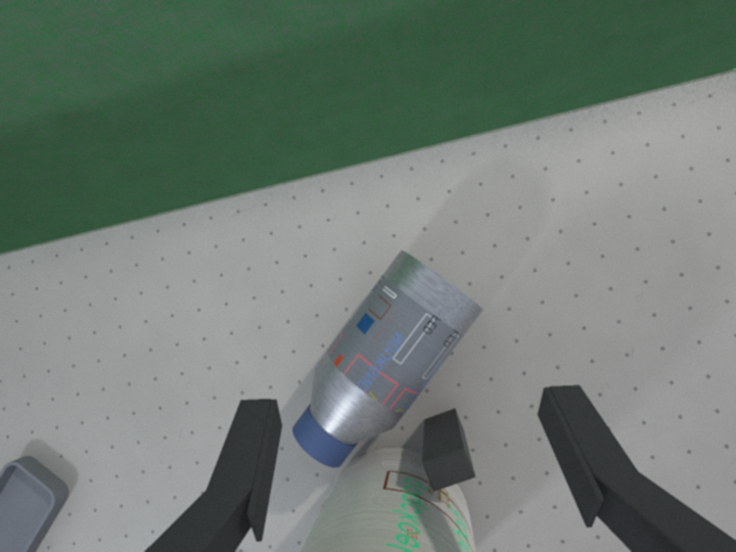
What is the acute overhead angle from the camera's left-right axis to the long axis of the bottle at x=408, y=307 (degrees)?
53
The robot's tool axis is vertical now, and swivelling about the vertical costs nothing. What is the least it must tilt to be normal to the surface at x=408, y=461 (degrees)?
90
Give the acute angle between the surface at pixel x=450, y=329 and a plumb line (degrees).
47
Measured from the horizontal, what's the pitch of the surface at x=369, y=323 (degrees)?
35
